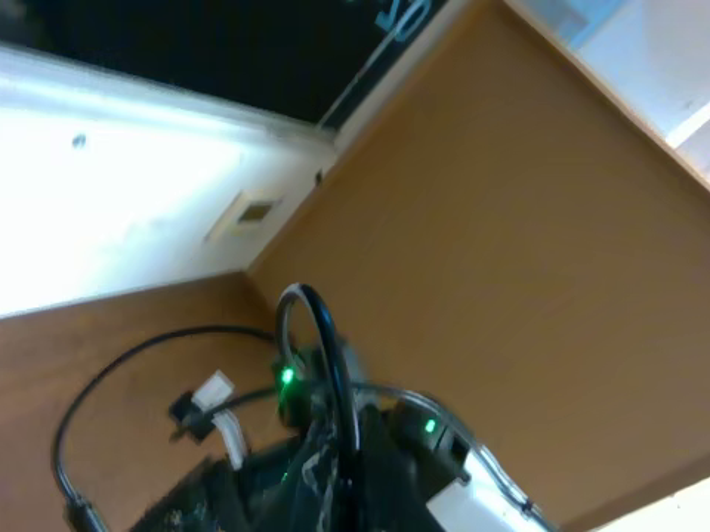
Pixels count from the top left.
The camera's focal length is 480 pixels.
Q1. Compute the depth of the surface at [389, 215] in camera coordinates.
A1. 97.2 cm

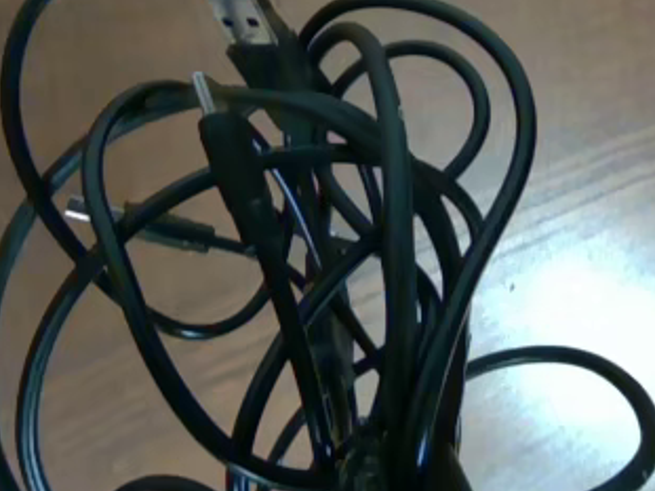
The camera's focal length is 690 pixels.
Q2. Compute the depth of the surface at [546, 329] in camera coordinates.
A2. 35.2 cm

